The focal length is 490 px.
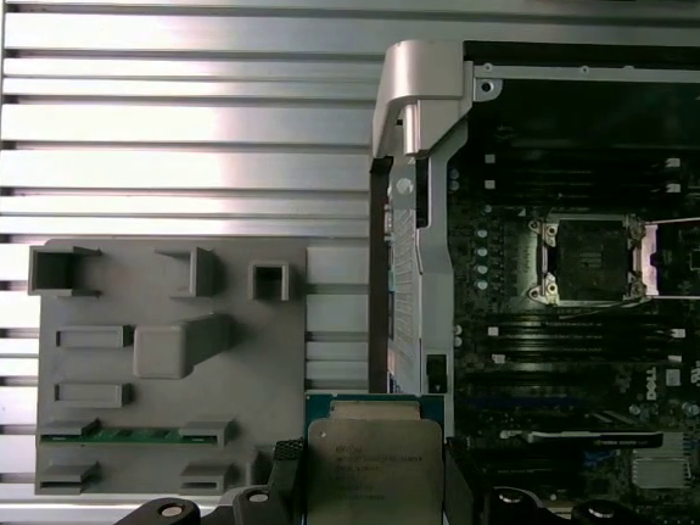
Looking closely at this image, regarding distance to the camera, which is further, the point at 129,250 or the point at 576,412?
the point at 129,250

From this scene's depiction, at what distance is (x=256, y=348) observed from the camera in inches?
15.59

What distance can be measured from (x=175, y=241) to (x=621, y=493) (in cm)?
41.8

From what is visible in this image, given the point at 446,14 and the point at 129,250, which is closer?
the point at 129,250

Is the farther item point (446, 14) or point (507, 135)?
point (446, 14)

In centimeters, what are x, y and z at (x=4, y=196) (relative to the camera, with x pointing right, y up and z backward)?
(-29.4, 5.6, -40.4)

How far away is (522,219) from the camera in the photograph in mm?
393

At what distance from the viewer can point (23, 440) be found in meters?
0.391

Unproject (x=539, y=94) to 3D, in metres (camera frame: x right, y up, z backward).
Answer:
(0.106, 0.094, -0.271)

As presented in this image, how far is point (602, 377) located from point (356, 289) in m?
0.211

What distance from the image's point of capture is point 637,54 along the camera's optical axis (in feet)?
0.813

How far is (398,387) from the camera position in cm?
32.4

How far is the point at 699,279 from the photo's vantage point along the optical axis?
15.57 inches

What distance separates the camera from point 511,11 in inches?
16.79

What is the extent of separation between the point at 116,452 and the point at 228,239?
19.7cm

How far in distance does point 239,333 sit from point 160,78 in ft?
0.750

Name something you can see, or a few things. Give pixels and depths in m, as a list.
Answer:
- cpu (371, 478): 0.148 m

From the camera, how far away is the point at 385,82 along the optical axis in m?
0.268
